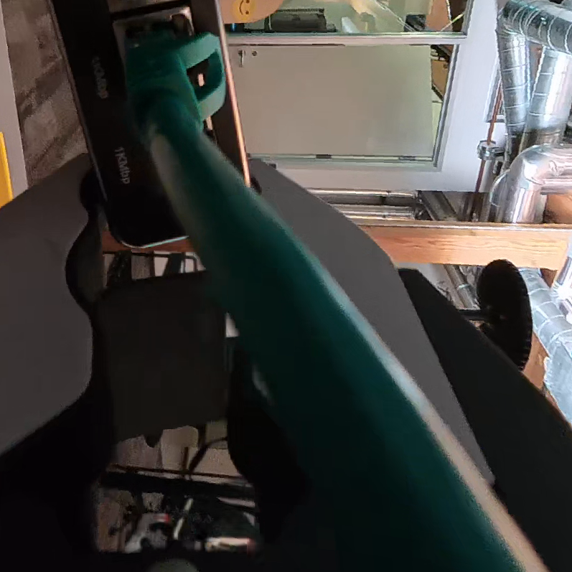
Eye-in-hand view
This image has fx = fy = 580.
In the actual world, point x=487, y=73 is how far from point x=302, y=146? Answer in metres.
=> Just about 1.36 m.
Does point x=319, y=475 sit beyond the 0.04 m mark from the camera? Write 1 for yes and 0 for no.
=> 1
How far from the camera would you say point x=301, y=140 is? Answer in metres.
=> About 4.50 m.
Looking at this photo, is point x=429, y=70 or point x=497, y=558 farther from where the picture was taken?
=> Point x=429, y=70 is more distant.
